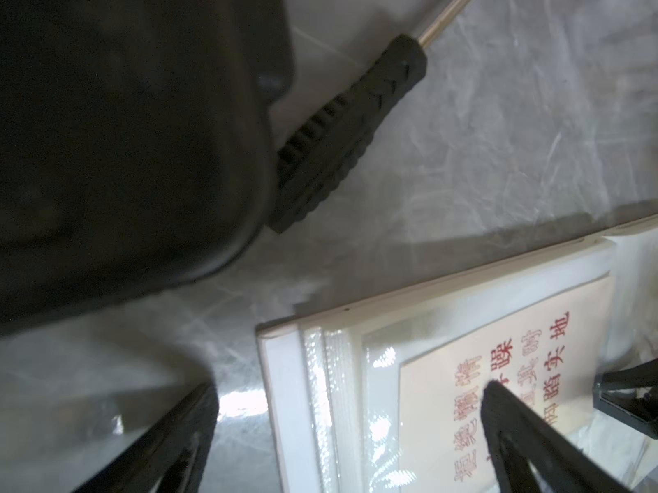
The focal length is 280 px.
If the gripper were to line up with the cream card, would it shift left or right?
Answer:
right
How far forward, along the gripper's axis, is the cream card from the tips of the jaws? In millimetres, please. Number only.
Answer:
58
which direction should the robot hand go, and how much, to face the screwdriver straight on
In millimetres, please. Number only. Use signs: + is right and down.
Answer:
[-7, -74]
How much does the wrist need to advance for the fingertips to be even with the screwdriver? In millimetres, please. Number only.
Answer:
23
